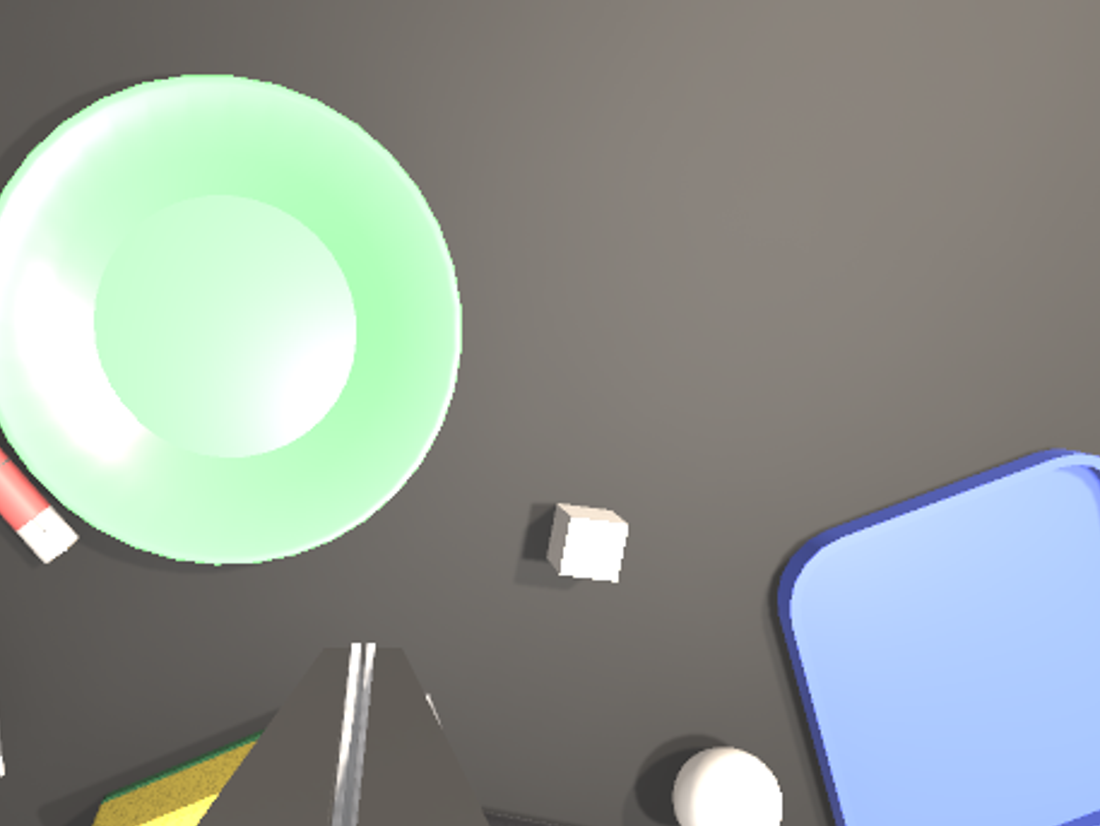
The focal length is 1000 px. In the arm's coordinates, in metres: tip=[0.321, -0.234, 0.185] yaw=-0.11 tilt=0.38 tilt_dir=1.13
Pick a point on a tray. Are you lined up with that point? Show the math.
Tray: pixel (980, 673)
Where the gripper would land: (333, 406)
Gap right in the picture ≈ 0.253 m
Gap up in the picture ≈ -0.116 m
Picture right, in the arm's axes = (cos(yaw), sin(yaw)) = (cos(-0.11), sin(-0.11)) = (0.994, -0.110)
Picture up, in the arm's axes = (-sin(yaw), cos(yaw)) = (0.110, 0.994)
Move = gap right × picture right + gap up × picture up = 0.253 × (0.994, -0.110) + (-0.116) × (0.110, 0.994) = (0.239, -0.143) m
New position = tip + move = (0.321, -0.234) + (0.239, -0.143) = (0.560, -0.377) m
Distance to move = √(0.239² + (-0.143)²) = 0.279 m
Lined up (within 0.02 m)? 0.279 ≥ 0.02, so no
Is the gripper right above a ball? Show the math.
Ball: pixel (728, 800)
Where the gripper would land: (333, 406)
Gap right in the picture ≈ 0.137 m
Gap up in the picture ≈ -0.144 m
Picture right, in the arm's axes = (cos(yaw), sin(yaw)) = (cos(-0.11), sin(-0.11)) = (0.994, -0.110)
Picture up, in the arm's axes = (-sin(yaw), cos(yaw)) = (0.110, 0.994)
Move = gap right × picture right + gap up × picture up = 0.137 × (0.994, -0.110) + (-0.144) × (0.110, 0.994) = (0.120, -0.158) m
New position = tip + move = (0.321, -0.234) + (0.120, -0.158) = (0.441, -0.392) m
Distance to move = √(0.120² + (-0.158)²) = 0.198 m
Lined up (within 0.02 m)? 0.198 ≥ 0.02, so no
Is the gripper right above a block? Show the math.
Block: pixel (586, 543)
Where the gripper would land: (333, 406)
Gap right in the picture ≈ 0.086 m
Gap up in the picture ≈ -0.049 m
Picture right, in the arm's axes = (cos(yaw), sin(yaw)) = (cos(-0.11), sin(-0.11)) = (0.994, -0.110)
Picture up, in the arm's axes = (-sin(yaw), cos(yaw)) = (0.110, 0.994)
Move = gap right × picture right + gap up × picture up = 0.086 × (0.994, -0.110) + (-0.049) × (0.110, 0.994) = (0.080, -0.058) m
New position = tip + move = (0.321, -0.234) + (0.080, -0.058) = (0.401, -0.292) m
Distance to move = √(0.080² + (-0.058)²) = 0.099 m
Lined up (within 0.02 m)? 0.099 ≥ 0.02, so no
